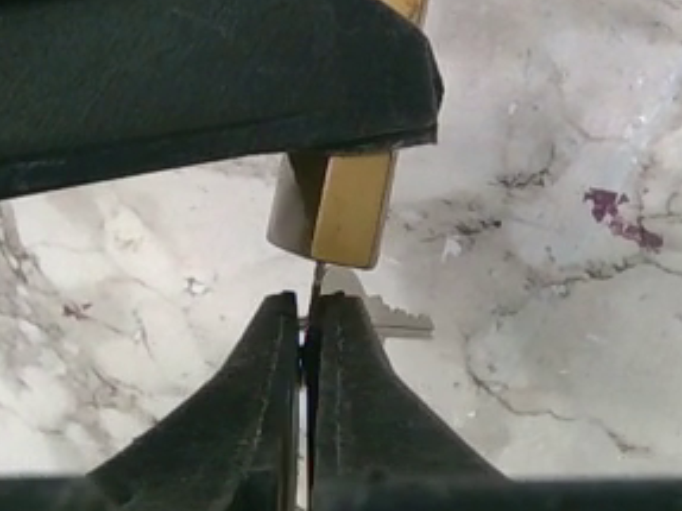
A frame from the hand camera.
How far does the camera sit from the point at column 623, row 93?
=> About 25.6 centimetres
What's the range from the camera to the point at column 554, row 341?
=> About 26.0 centimetres
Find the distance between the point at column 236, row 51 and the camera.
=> About 11.1 centimetres
